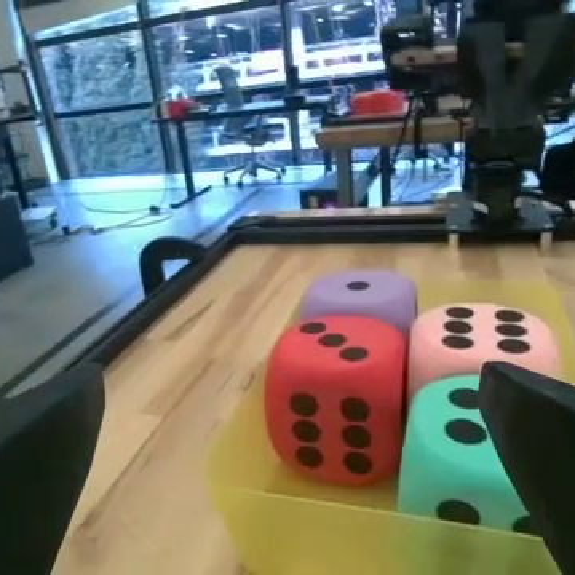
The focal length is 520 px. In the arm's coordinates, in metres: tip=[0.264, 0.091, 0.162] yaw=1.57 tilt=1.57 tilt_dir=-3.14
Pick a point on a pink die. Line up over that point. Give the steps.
Pink die: at (467, 334)
Where the gripper would land: below the picture
Gap right in the picture ≈ 0.104 m
Gap up in the picture ≈ 0.180 m
Picture right, in the arm's axes = (cos(yaw), sin(yaw)) = (cos(1.57), sin(1.57)) = (0.001, 1.000)
Picture up, in the arm's axes = (-sin(yaw), cos(yaw)) = (-1.000, 0.001)
Move = gap right * picture right + gap up * picture up = 0.104 * (0.001, 1.000) + 0.180 * (-1.000, 0.001) = (-0.180, 0.104) m
Target = tip + move = (0.264, 0.091) + (-0.180, 0.104) = (0.084, 0.195) m
Distance to move = sqrt((-0.180)^2 + 0.104^2) = 0.208 m
Lined up before moving (within 0.02 m)? 0.208 >= 0.02, so no
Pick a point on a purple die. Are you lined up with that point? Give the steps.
Purple die: at (356, 293)
Where the gripper would land: below the picture
Gap right in the picture ≈ 0.054 m
Gap up in the picture ≈ 0.257 m
Picture right, in the arm's axes = (cos(yaw), sin(yaw)) = (cos(1.57), sin(1.57)) = (0.001, 1.000)
Picture up, in the arm's axes = (-sin(yaw), cos(yaw)) = (-1.000, 0.001)
Move = gap right * picture right + gap up * picture up = 0.054 * (0.001, 1.000) + 0.257 * (-1.000, 0.001) = (-0.257, 0.054) m
Target = tip + move = (0.264, 0.091) + (-0.257, 0.054) = (0.007, 0.145) m
Distance to move = sqrt((-0.257)^2 + 0.054^2) = 0.263 m
Lined up (within 0.02 m)? 0.263 >= 0.02, so no
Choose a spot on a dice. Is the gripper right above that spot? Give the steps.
Dice: at (336, 364)
Where the gripper would land: below the picture
Gap right in the picture ≈ 0.025 m
Gap up in the picture ≈ 0.162 m
Picture right, in the arm's axes = (cos(yaw), sin(yaw)) = (cos(1.57), sin(1.57)) = (0.001, 1.000)
Picture up, in the arm's axes = (-sin(yaw), cos(yaw)) = (-1.000, 0.001)
Move = gap right * picture right + gap up * picture up = 0.025 * (0.001, 1.000) + 0.162 * (-1.000, 0.001) = (-0.162, 0.025) m
Target = tip + move = (0.264, 0.091) + (-0.162, 0.025) = (0.102, 0.116) m
Distance to move = sqrt((-0.162)^2 + 0.025^2) = 0.164 m
Lined up (within 0.02 m)? 0.164 >= 0.02, so no
